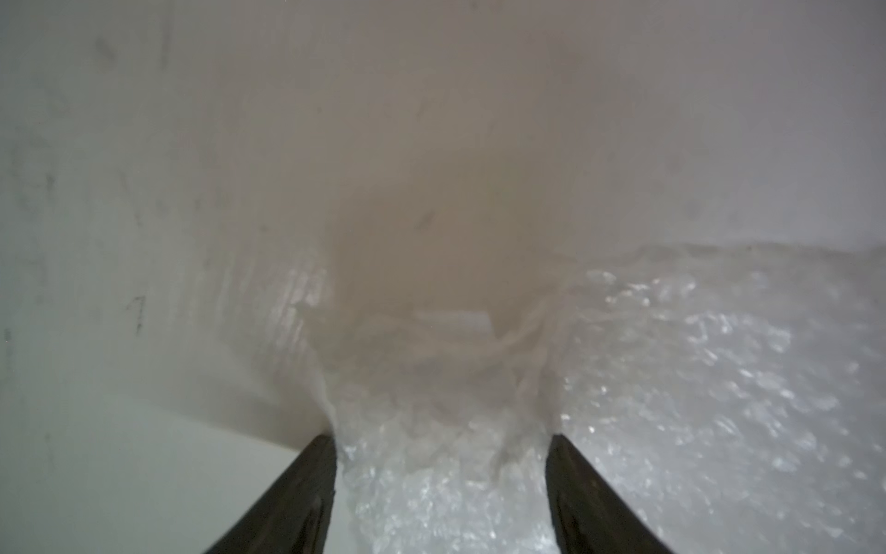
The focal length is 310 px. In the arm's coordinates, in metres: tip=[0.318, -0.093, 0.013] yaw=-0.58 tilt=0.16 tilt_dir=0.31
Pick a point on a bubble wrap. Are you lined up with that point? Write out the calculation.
Bubble wrap: pixel (764, 379)
Going straight down, the gripper lands at: (441, 450)
Gap right in the picture ≈ 0.092 m
Gap up in the picture ≈ 0.023 m
Picture right, in the arm's axes = (cos(yaw), sin(yaw)) = (cos(-0.58), sin(-0.58)) = (0.836, -0.548)
Picture up, in the arm's axes = (-sin(yaw), cos(yaw)) = (0.548, 0.836)
Move = gap right × picture right + gap up × picture up = 0.092 × (0.836, -0.548) + 0.023 × (0.548, 0.836) = (0.090, -0.031) m
Goal = tip + move = (0.318, -0.093) + (0.090, -0.031) = (0.408, -0.124) m
Length of the move = √(0.090² + (-0.031)²) = 0.095 m
Lined up (within 0.02 m)? 0.095 ≥ 0.02, so no
